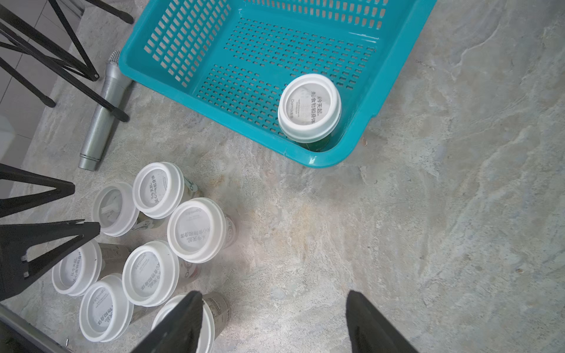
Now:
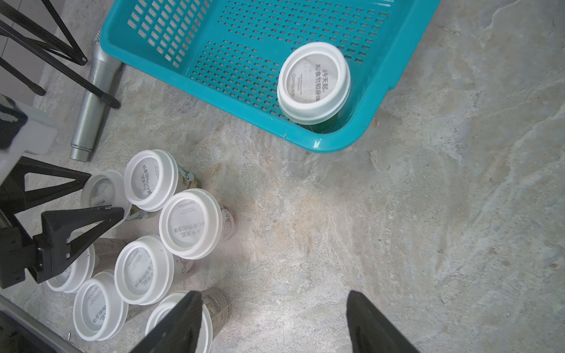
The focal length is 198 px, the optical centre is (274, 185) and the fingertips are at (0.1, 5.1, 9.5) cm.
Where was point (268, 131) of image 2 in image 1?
[269, 147]
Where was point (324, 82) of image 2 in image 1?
[318, 107]
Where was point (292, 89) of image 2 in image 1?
[290, 112]
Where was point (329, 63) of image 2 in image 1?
[323, 92]
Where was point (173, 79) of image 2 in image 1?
[181, 98]
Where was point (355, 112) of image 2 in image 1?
[345, 134]
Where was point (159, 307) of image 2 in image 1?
[163, 309]
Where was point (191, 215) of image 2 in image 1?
[197, 222]
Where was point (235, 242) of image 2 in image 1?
[236, 249]
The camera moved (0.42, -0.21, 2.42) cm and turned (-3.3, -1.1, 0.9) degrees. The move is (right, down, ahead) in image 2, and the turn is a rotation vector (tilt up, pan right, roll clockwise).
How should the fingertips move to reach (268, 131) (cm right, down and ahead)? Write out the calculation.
Same point in image 1: (269, 147)
Lens distortion: small
Without the rotation = (269, 147) rotated by (3.3, 1.1, -0.9) degrees = (272, 135)
Shift in x = 272 - 268 = 4 px, too small to triangulate
Estimated depth ≈ 16.7 cm
Right of the camera ≈ -0.5 cm
Down from the camera ≈ -4.2 cm
From the fingertips = (right, down, depth) - fingertips = (-0.5, -4.2, 16.7) - (0.1, 5.1, 9.5) = (-0.6, -9.3, 7.2) cm
Between the fingers? no
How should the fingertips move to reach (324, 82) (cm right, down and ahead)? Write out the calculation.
Same point in image 1: (318, 107)
Lens distortion: small
Without the rotation = (318, 107) rotated by (3.3, 1.1, -0.9) degrees = (322, 92)
Shift in y = 92 - 82 = 10 px
Pixels from centre = 92 - 185 = -93 px
Depth = (focal length · move down - pixels from centre · move ahead) / shift = (198 · (-0.21) - (-93) · 2.42) / 10 = (-41.58 - (-225.06)) / 10 = 183.48 / 10 = 18.3 cm
Right of the camera ≈ 4.6 cm
Down from the camera ≈ -8.9 cm
From the fingertips = (right, down, depth) - fingertips = (4.6, -8.9, 18.3) - (0.1, 5.1, 9.5) = (4.5, -14.0, 8.8) cm
Between the fingers? no
